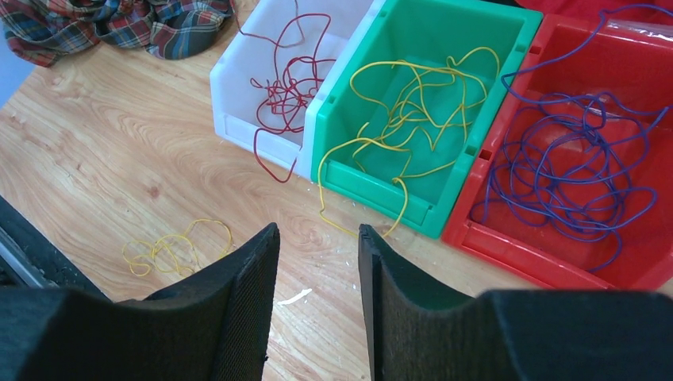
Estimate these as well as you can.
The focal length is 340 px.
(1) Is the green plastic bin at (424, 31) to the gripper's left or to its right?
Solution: It's right for the green plastic bin at (424, 31).
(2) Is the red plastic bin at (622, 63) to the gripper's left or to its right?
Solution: It's right for the red plastic bin at (622, 63).
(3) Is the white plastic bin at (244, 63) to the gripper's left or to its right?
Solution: It's left for the white plastic bin at (244, 63).
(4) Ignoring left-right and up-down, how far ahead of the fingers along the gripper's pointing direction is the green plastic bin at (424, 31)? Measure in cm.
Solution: About 22.9 centimeters.
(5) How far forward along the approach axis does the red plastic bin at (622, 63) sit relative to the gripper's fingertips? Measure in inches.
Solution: Close to 5.6 inches.
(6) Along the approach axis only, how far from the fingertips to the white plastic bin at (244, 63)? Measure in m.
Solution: 0.224 meters or so.
